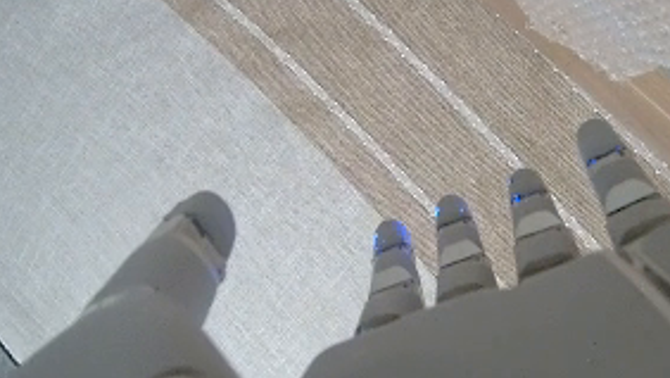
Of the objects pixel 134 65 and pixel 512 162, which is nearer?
pixel 512 162

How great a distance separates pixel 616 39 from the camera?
0.322 m

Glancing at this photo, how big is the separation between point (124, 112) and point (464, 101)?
483mm

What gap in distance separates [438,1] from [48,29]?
58.2cm

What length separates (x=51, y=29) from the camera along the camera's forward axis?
2.728ft

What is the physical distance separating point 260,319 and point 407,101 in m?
0.331

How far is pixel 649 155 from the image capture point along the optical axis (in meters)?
0.538

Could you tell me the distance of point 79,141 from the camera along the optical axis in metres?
0.822

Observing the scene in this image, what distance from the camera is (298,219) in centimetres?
70.4

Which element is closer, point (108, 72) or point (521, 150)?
point (521, 150)

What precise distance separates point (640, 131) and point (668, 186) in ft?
0.267

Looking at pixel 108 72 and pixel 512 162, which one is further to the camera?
pixel 108 72

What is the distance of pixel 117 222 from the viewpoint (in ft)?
2.643

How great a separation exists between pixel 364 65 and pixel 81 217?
46.9 cm

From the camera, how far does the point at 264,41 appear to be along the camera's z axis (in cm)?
71.1

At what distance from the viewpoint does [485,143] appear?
60.9cm

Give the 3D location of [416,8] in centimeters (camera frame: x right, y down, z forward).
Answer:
(10.3, -20.4, 63.0)

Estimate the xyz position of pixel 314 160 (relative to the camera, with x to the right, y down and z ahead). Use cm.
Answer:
(-2.2, -3.5, 69.2)

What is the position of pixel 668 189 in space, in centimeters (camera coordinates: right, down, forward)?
(36.8, 0.0, 53.8)

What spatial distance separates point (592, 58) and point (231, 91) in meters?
0.479

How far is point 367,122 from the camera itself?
0.663 meters
